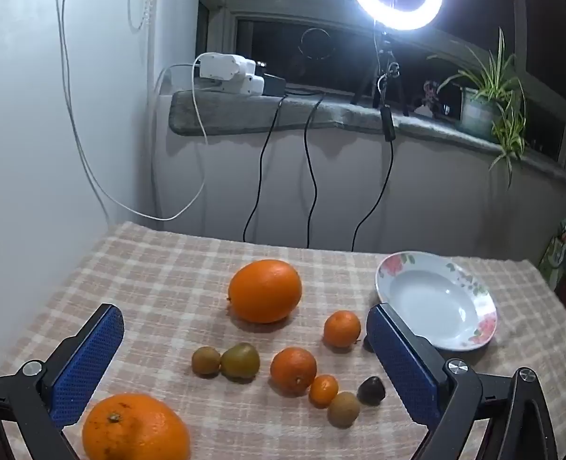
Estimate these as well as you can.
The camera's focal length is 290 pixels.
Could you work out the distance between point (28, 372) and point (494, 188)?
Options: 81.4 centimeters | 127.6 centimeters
81.4 centimeters
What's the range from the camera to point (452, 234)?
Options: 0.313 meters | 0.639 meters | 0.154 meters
0.639 meters
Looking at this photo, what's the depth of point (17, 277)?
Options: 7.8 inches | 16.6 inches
7.8 inches
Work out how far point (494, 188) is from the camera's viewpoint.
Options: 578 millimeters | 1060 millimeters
578 millimeters
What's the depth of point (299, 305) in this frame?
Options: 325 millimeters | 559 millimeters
325 millimeters
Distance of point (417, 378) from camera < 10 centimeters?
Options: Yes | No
Yes
